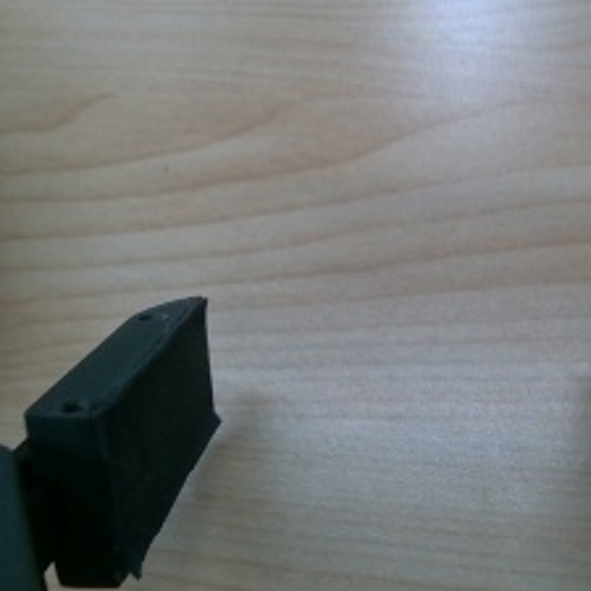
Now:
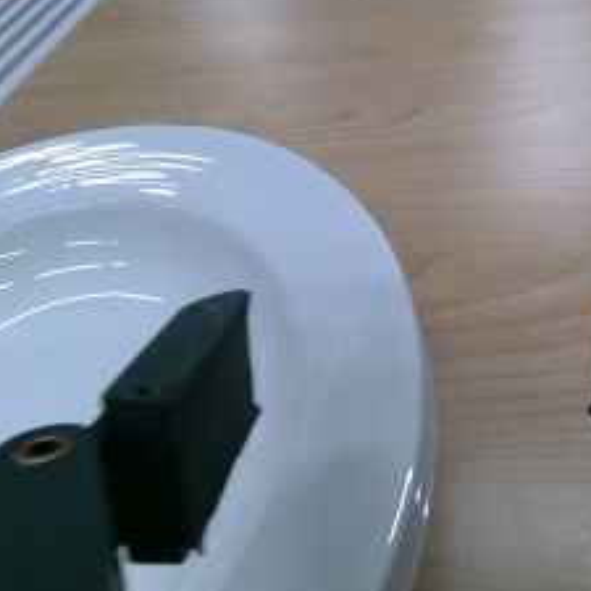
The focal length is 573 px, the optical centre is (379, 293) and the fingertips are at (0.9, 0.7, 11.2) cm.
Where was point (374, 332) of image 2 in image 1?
out of view
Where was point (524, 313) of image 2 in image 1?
[186, 177]
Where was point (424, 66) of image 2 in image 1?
out of view
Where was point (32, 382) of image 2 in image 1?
out of view
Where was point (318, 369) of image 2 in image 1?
out of view
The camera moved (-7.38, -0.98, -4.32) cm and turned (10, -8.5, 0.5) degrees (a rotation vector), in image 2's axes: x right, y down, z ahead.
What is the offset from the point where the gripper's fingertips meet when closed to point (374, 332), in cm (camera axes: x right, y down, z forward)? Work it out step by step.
Same point in image 1: out of view, so can't triangulate
Depth ≈ 13.0 cm
Right of the camera = (x - centre x) * depth / focal length = (374 - 379) * 13.0 / 573 = -0.1 cm
Down from the camera = (y - centre y) * depth / focal length = (332 - 293) * 13.0 / 573 = 0.9 cm
From the fingertips = (right, down, depth) - fingertips = (-0.1, 0.9, 13.0) - (0.9, 0.7, 11.2) = (-1.0, 0.2, 1.8) cm
Between the fingers? no
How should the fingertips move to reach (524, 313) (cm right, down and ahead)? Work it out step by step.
Same point in image 1: (186, 177)
Lens distortion: small
Without the rotation = (186, 177) rotated by (-10, 8.5, -0.5) degrees = (279, 282)
Shift in x = 279 - 524 = -245 px
Pixels from centre = 279 - 379 = -100 px
Depth = (focal length * move right - pixels from centre * move ahead) / shift = (573 * (-7.38) - (-100) * (-4.32)) / (-245) = (-4228.74 - 432) / (-245) = -4660.74 / (-245) = 19.0 cm
Right of the camera = (x - centre x) * depth / focal length = (524 - 379) * 19.0 / 573 = 4.8 cm
Down from the camera = (y - centre y) * depth / focal length = (313 - 293) * 19.0 / 573 = 0.7 cm
From the fingertips = (right, down, depth) - fingertips = (4.8, 0.7, 19.0) - (0.9, 0.7, 11.2) = (3.9, 0.0, 7.8) cm
Between the fingers? no
